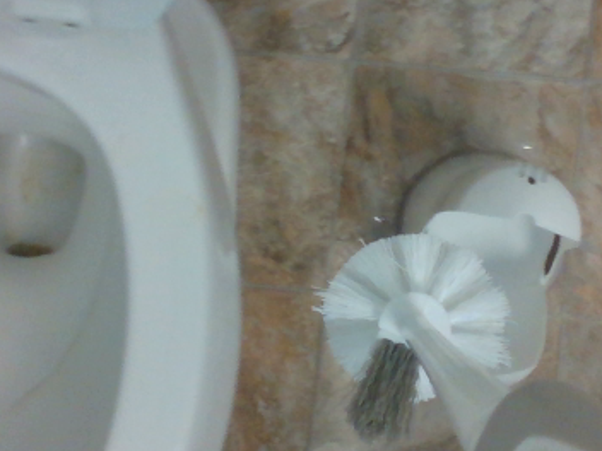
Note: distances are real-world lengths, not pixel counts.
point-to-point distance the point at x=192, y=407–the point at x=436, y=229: 32.0 centimeters
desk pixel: No desk in this image
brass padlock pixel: Not in frame
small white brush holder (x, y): x=507, y=246
